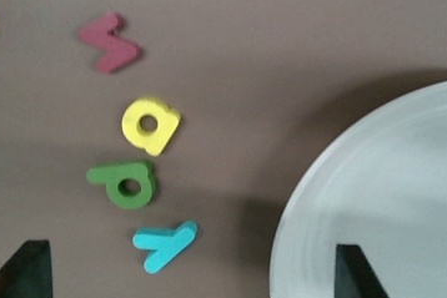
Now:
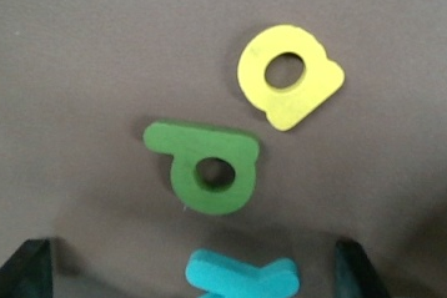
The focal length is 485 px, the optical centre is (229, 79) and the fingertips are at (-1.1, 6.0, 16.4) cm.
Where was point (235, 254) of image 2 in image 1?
[157, 225]
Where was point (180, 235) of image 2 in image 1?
[124, 222]
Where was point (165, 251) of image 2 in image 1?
[118, 233]
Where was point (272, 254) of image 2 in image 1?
[177, 220]
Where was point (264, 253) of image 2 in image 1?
[172, 221]
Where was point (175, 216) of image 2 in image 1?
[118, 213]
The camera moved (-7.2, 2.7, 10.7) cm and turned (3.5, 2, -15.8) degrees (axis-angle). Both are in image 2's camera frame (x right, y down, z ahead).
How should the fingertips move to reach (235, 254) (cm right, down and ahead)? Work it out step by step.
In image 1: (157, 225)
Lens distortion: small
Without the rotation = (157, 225) rotated by (-3.5, -2, 15.8) degrees = (96, 230)
Disparity in x = 96 - 235 = -139 px
Pixels from centre = 96 - 229 = -133 px
Depth = (focal length * move right - pixels from centre * move ahead) / disparity = (485 * (-7.2) - (-133) * 10.7) / (-139) = (-3492 - (-1423.1)) / (-139) = -2068.9 / (-139) = 14.9 cm
Right of the camera = (x - centre x) * depth / focal length = (235 - 229) * 14.9 / 485 = 0.2 cm
Down from the camera = (y - centre y) * depth / focal length = (254 - 79) * 14.9 / 485 = 5.4 cm
Offset = (right, down, depth) - fingertips = (0.2, 5.4, 14.9) - (-1.1, 6.0, 16.4) = (1.3, -0.6, -1.5) cm
Between the fingers? yes
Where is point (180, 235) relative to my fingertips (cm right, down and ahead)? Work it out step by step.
In image 1: (124, 222)
Lens distortion: small
Without the rotation = (124, 222) rotated by (-3.5, -2, 15.8) degrees = (64, 218)
Disparity in x = 64 - 180 = -116 px
Pixels from centre = 64 - 229 = -165 px
Depth = (focal length * move right - pixels from centre * move ahead) / disparity = (485 * (-7.2) - (-165) * 10.7) / (-116) = (-3492 - (-1765.5)) / (-116) = -1726.5 / (-116) = 14.9 cm
Right of the camera = (x - centre x) * depth / focal length = (180 - 229) * 14.9 / 485 = -1.5 cm
Down from the camera = (y - centre y) * depth / focal length = (235 - 79) * 14.9 / 485 = 4.8 cm
Offset = (right, down, depth) - fingertips = (-1.5, 4.8, 14.9) - (-1.1, 6.0, 16.4) = (-0.4, -1.2, -1.5) cm
Between the fingers? maybe
